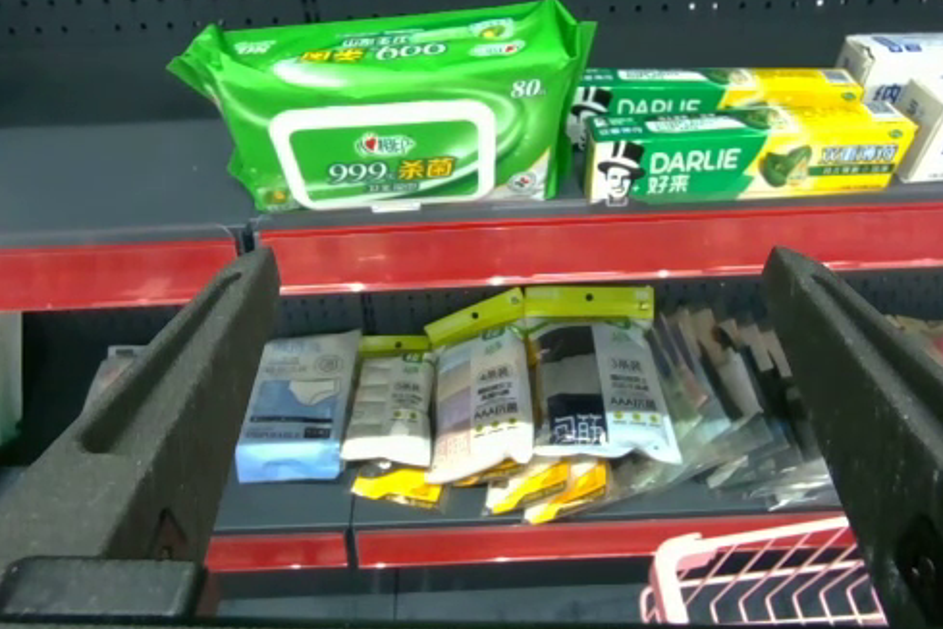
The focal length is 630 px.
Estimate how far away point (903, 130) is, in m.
0.395
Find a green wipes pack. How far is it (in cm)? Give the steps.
Position in the image: (400, 110)
Endpoints: (227, 125), (571, 96)
Span in the image = sqrt((571 - 227)**2 + (125 - 96)**2) = 345 px
True span ~ 18.0 cm
Distance from the camera = focal length * true span / span in the image = 630 * 18.0 / 345 = 32.9 cm
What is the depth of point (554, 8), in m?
0.342
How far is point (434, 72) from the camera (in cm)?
31.3
